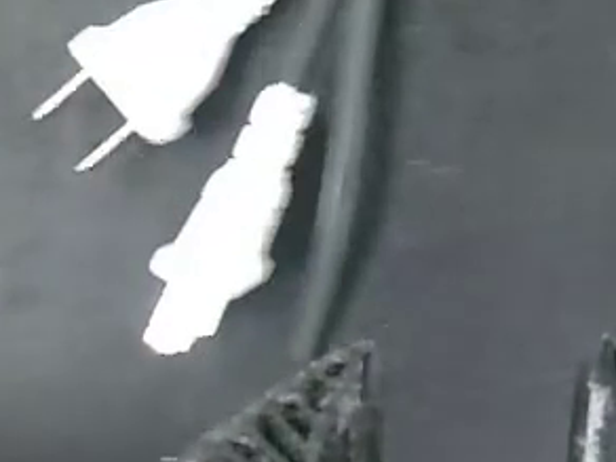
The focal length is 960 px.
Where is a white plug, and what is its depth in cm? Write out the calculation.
Location: (157, 60)
Opposite edges: (143, 4), (196, 107)
Apparent size = sqrt((196 - 143)^2 + (107 - 4)^2) = 116 px
Actual size ≈ 2.0 cm
Depth = focal length * actual size / apparent size = 960 * 2.0 / 116 = 16.6 cm
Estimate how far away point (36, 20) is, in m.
0.185
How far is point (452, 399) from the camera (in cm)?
18.4
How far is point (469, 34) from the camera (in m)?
0.173
